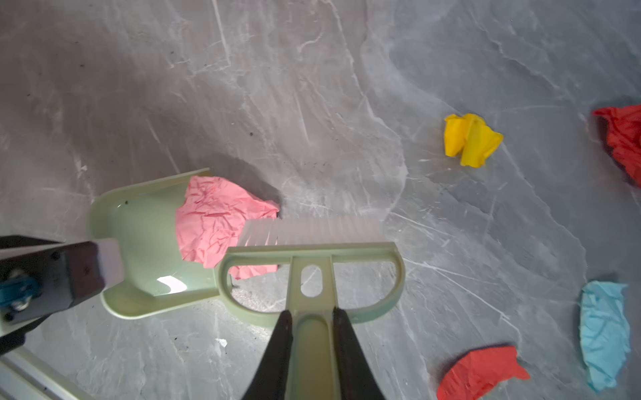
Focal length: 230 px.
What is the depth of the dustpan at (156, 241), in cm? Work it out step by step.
Physical size ≈ 13.3 cm
Opposite edges: (145, 182), (169, 309)
Size in pixels = √((169 − 145)² + (309 − 182)²) = 129 px
Distance = focal length × physical size / size in pixels = 230 × 13.3 / 129 = 23.7 cm
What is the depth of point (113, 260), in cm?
15.0
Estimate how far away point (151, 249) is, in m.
0.255
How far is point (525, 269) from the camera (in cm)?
23.3
